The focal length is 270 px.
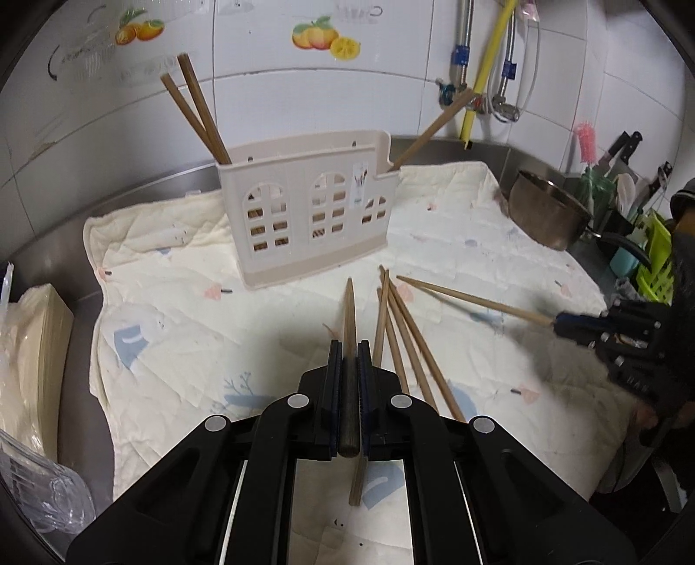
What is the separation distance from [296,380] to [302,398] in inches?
5.62

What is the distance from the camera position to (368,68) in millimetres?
297

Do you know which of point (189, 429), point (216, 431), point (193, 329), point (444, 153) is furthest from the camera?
point (444, 153)

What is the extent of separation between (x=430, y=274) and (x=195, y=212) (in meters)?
0.296

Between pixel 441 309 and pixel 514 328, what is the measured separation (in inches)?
3.67

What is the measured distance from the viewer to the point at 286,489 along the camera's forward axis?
0.154 feet

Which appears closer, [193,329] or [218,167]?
[218,167]

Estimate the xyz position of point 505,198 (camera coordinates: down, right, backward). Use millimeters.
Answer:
(-190, 360, -525)

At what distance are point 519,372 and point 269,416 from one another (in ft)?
0.828

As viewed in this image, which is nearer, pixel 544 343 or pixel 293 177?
pixel 293 177

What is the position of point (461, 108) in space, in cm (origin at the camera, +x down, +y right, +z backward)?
(-17.2, 11.1, -21.1)

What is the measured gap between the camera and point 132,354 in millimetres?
194

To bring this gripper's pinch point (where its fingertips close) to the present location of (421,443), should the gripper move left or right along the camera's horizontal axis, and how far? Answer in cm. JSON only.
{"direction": "right", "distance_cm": 2.0}

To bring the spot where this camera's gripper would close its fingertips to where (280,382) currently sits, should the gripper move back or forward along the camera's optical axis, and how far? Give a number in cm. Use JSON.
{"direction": "forward", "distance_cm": 7.8}

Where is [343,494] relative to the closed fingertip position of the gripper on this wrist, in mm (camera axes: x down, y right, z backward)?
(116, -4, -14)

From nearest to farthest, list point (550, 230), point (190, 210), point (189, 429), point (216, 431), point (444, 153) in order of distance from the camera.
1. point (216, 431)
2. point (189, 429)
3. point (190, 210)
4. point (550, 230)
5. point (444, 153)

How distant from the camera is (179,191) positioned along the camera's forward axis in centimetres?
26.3

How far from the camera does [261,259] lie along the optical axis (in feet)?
0.866

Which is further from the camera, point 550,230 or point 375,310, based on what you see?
point 550,230

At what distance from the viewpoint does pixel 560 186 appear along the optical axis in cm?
43.9

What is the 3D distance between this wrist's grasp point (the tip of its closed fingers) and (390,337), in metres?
0.124

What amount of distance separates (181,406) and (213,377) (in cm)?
4.1

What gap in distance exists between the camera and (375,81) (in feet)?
1.046

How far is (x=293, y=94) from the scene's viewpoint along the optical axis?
0.936ft

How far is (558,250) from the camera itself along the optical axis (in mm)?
391

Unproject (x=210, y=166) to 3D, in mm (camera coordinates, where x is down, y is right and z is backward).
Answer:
(-138, -169, -271)

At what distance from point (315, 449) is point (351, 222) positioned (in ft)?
0.824
